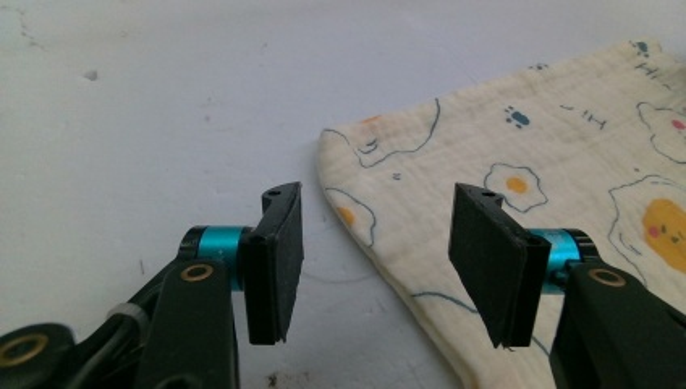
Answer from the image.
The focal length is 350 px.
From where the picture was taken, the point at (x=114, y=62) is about 168 mm away.
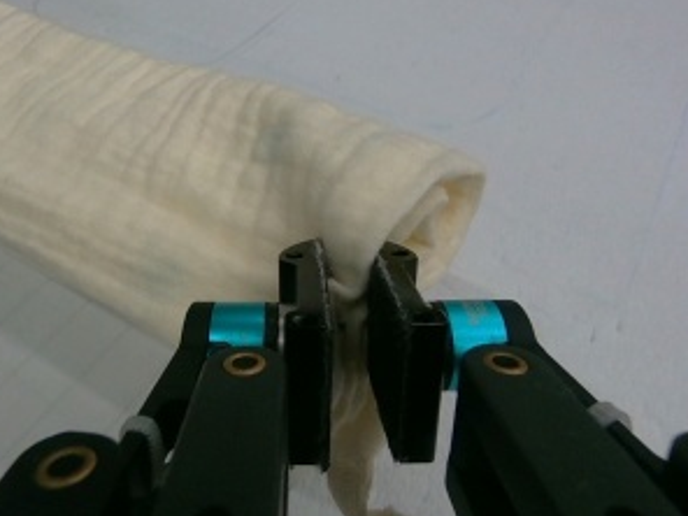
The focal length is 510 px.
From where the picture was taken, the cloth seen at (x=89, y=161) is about 111 mm away.
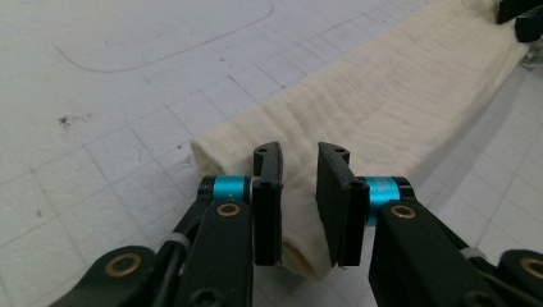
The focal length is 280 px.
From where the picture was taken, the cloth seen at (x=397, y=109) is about 161 mm away.
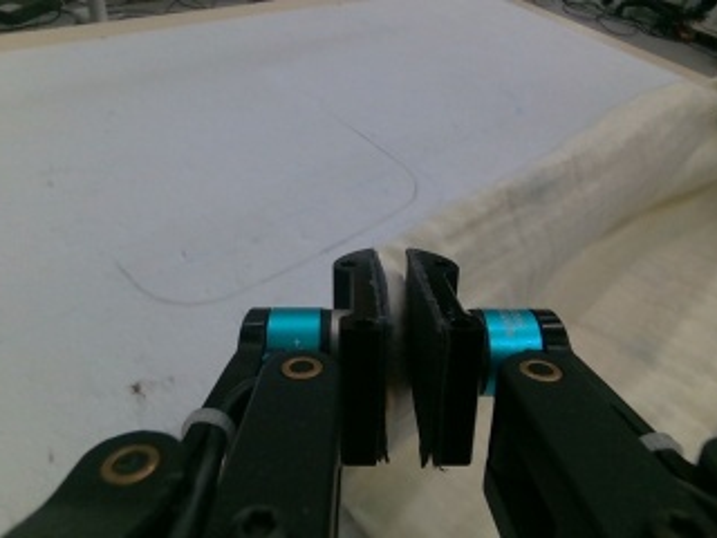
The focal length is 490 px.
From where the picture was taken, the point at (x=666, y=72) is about 430 mm away.
